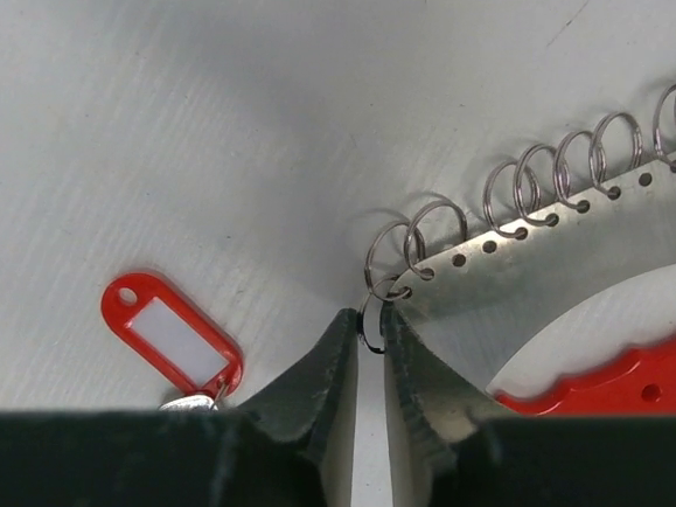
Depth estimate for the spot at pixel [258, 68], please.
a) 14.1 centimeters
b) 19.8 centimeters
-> a
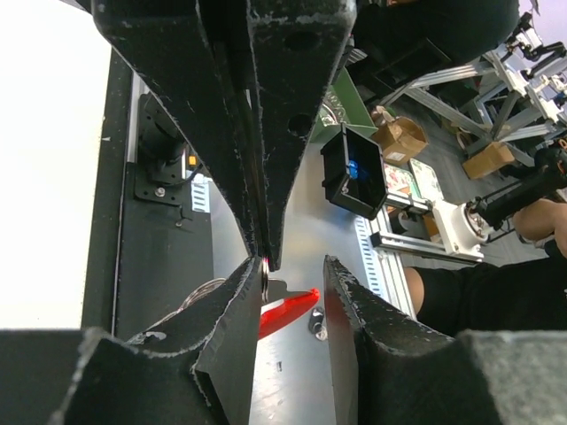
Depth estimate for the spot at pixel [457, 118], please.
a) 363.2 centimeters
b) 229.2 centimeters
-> a
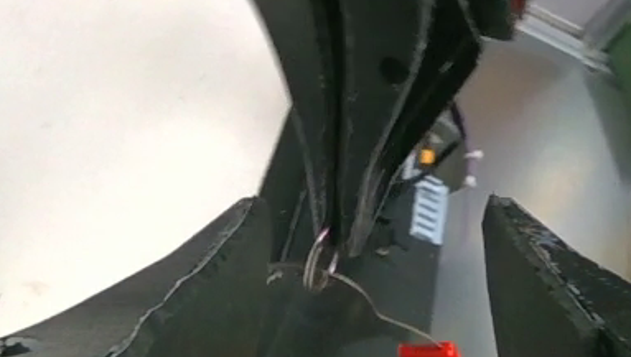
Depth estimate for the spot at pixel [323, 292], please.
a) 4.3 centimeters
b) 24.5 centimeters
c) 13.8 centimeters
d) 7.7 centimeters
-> b
